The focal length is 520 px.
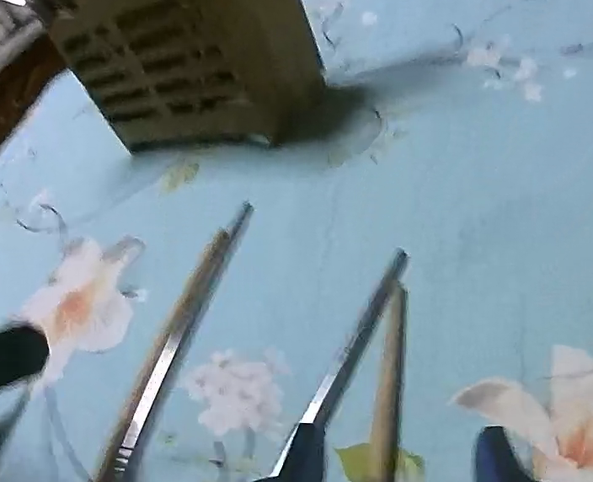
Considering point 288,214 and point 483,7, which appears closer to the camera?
point 288,214

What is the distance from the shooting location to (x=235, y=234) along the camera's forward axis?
234mm

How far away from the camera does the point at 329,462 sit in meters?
0.141

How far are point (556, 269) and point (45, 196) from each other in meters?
0.368

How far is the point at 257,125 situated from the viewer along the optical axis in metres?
0.275

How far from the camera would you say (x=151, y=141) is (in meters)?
0.349

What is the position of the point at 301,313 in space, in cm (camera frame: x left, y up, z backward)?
(-0.2, -2.6, -18.5)

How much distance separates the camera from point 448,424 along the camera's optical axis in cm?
13.4

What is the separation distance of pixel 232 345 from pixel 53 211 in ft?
0.761

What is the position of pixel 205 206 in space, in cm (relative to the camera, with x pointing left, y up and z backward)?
(4.7, 1.8, -26.2)

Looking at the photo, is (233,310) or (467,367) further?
(233,310)

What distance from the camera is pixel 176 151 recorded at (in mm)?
322

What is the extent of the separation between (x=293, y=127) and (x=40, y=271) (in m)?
0.178

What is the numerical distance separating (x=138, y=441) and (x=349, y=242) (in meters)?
0.110

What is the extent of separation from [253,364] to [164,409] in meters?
0.039

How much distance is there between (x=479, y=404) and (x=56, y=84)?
0.706m

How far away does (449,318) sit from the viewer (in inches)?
6.20

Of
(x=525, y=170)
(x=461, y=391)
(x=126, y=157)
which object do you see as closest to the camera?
(x=461, y=391)

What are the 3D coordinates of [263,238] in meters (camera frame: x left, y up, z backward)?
(0.014, 0.001, -0.223)

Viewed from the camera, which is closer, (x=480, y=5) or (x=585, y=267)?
(x=585, y=267)

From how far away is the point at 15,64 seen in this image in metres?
1.242

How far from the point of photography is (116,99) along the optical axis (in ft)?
1.034

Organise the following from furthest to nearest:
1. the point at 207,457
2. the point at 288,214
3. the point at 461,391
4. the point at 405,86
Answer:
the point at 405,86, the point at 288,214, the point at 207,457, the point at 461,391
